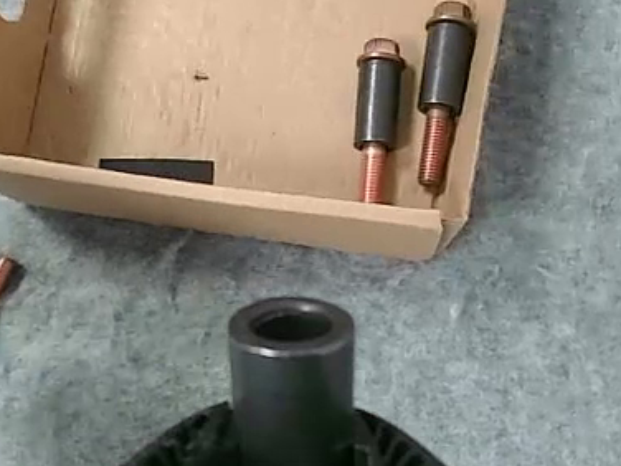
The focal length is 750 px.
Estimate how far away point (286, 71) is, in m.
0.329
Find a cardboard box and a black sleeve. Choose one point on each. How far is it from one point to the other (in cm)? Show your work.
Cardboard box: pixel (220, 207), depth ≈ 26.5 cm
Black sleeve: pixel (293, 380), depth ≈ 11.8 cm
Offset across the image ≈ 6.1 cm
Depth offset = 26.5 - 11.8 = 14.7 cm
Distance = sqrt(offset across the image^2 + depth offset^2) = sqrt(6.1^2 + 14.7^2) = 15.9 cm
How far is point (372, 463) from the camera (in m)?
0.125
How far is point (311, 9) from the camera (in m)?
0.330
